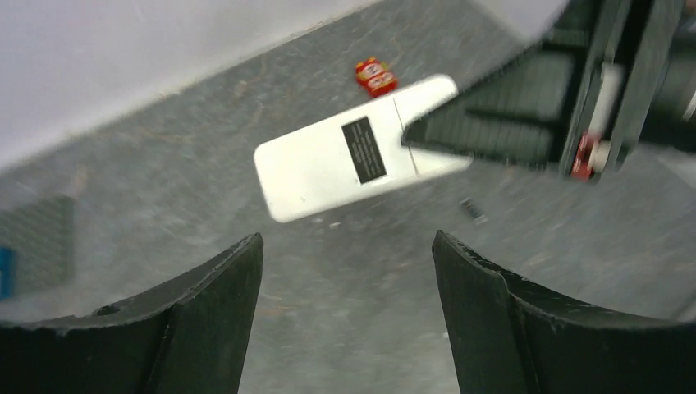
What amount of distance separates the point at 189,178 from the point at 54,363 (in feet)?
1.705

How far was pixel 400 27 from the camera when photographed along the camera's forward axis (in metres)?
0.672

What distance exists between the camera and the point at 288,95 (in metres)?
0.593

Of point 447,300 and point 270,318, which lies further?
point 270,318

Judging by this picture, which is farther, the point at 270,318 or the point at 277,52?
the point at 277,52

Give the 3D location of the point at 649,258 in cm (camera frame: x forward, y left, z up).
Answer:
(47.6, -40.3, -8.4)

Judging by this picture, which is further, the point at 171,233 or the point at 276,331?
the point at 171,233

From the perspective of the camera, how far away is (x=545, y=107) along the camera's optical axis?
16.9 centimetres

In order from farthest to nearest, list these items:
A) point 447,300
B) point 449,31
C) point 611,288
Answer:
point 449,31, point 611,288, point 447,300

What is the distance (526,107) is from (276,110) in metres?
0.470

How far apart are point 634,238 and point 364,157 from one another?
0.485m

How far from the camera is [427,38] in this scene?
2.163 feet

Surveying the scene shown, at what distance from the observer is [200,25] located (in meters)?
0.561

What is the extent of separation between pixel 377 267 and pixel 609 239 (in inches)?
12.87

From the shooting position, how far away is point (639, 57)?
0.460 feet

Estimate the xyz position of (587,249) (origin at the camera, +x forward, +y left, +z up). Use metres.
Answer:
(0.481, -0.321, -0.072)

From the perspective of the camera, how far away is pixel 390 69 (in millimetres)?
624

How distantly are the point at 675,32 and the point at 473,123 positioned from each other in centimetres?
8.4

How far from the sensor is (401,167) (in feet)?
0.665

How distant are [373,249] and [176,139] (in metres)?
0.351

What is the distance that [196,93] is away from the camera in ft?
1.946

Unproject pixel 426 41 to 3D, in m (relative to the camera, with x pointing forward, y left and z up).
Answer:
(0.656, -0.136, 0.290)

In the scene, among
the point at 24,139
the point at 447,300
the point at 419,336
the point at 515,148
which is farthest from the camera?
the point at 24,139
